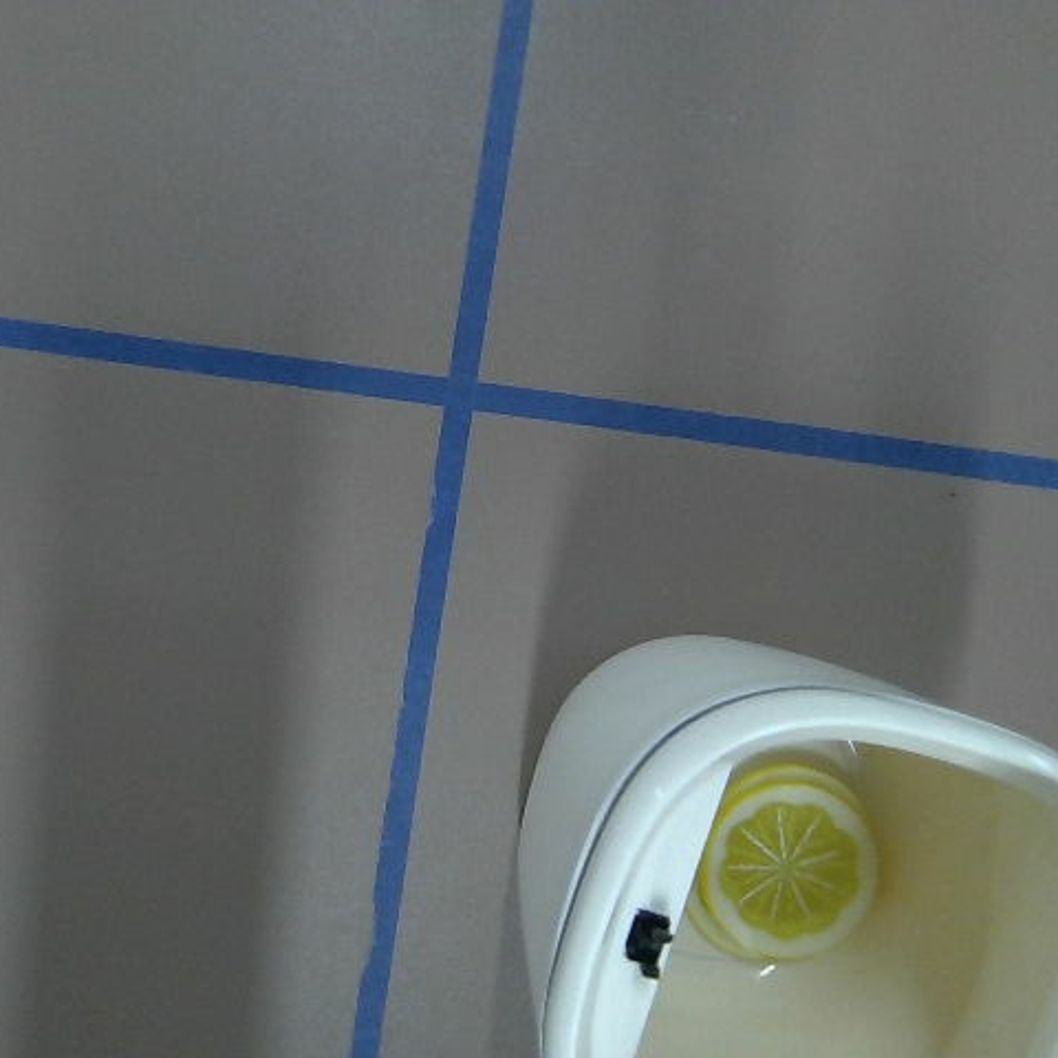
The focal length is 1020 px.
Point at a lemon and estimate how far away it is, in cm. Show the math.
Position in the image: (794, 854)
Edges: (761, 963), (821, 769)
Apparent span = √((821 - 761)² + (963 - 769)²) = 203 px
Actual span ≈ 6.8 cm
Distance = focal length · actual span / apparent span = 1020 · 6.8 / 203 = 34.2 cm
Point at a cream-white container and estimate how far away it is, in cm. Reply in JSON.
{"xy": [655, 730], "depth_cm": 23.6}
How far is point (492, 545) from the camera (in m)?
0.354
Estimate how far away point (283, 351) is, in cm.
35.4
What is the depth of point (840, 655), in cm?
35.3
